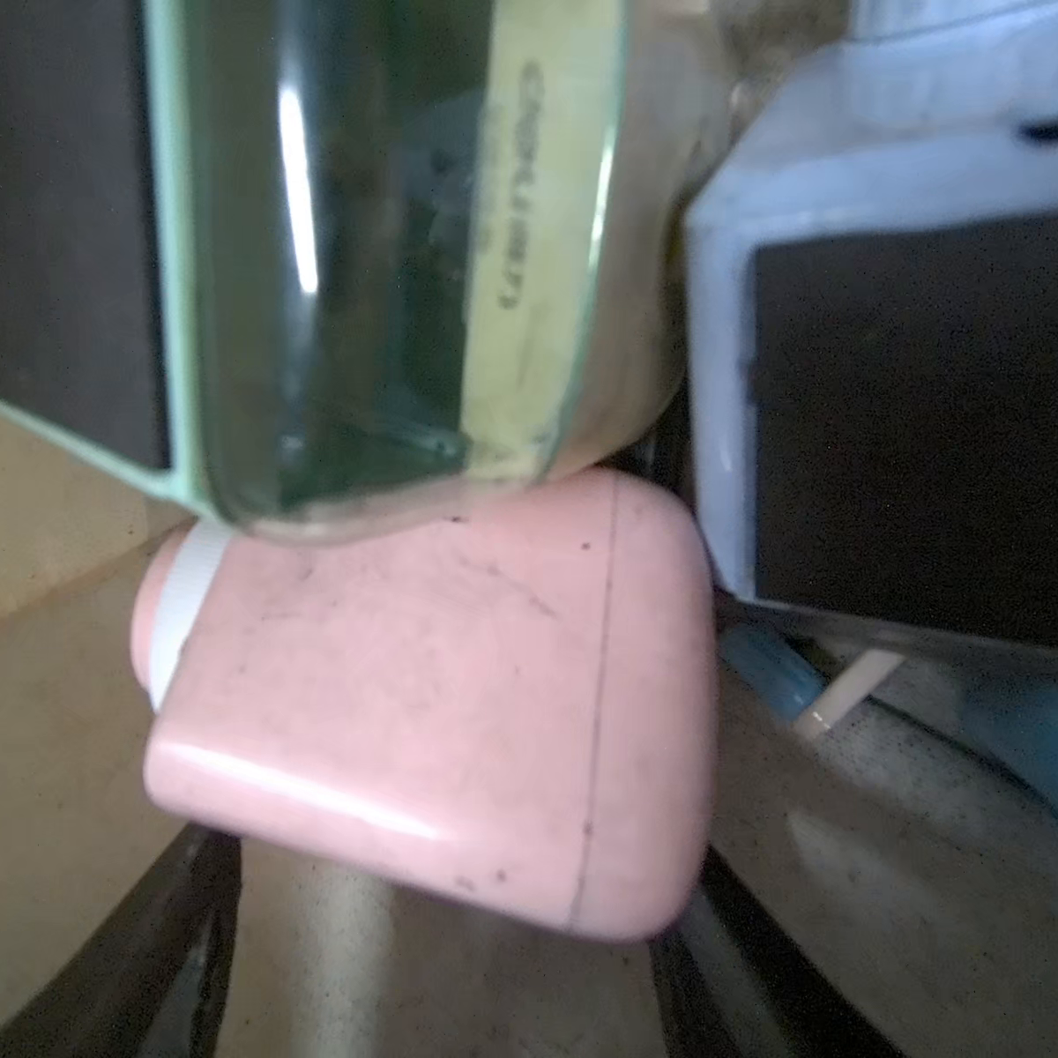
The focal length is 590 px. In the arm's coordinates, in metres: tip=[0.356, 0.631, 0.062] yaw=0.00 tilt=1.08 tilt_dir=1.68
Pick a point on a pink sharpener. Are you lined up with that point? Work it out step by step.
Pink sharpener: at (416, 716)
Going straight down, the gripper lands at: (450, 855)
Gap right in the picture ≈ 0.004 m
Gap up in the picture ≈ 0.009 m
Picture right, in the arm's axes = (cos(yaw), sin(yaw)) = (cos(0.00), sin(0.00)) = (1.000, 0.000)
Picture up, in the arm's axes = (-sin(yaw), cos(yaw)) = (0.000, 1.000)
Move = gap right × picture right + gap up × picture up = 0.004 × (1.000, 0.000) + 0.009 × (0.000, 1.000) = (0.004, 0.009) m
New position = tip + move = (0.356, 0.631) + (0.004, 0.009) = (0.360, 0.640) m
Distance to move = √(0.004² + 0.009²) = 0.010 m
Lined up (within 0.02 m)? 0.010 < 0.02, so yes
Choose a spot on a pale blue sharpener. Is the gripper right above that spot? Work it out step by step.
Pale blue sharpener: at (985, 412)
Going straight down, the gripper lands at: (450, 855)
Gap right in the picture ≈ 0.062 m
Gap up in the picture ≈ 0.025 m
Picture right, in the arm's axes = (cos(yaw), sin(yaw)) = (cos(0.00), sin(0.00)) = (1.000, 0.000)
Picture up, in the arm's axes = (-sin(yaw), cos(yaw)) = (0.000, 1.000)
Move = gap right × picture right + gap up × picture up = 0.062 × (1.000, 0.000) + 0.025 × (0.000, 1.000) = (0.062, 0.025) m
New position = tip + move = (0.356, 0.631) + (0.062, 0.025) = (0.418, 0.656) m
Distance to move = √(0.062² + 0.025²) = 0.067 m
Lined up (within 0.02 m)? 0.067 ≥ 0.02, so no
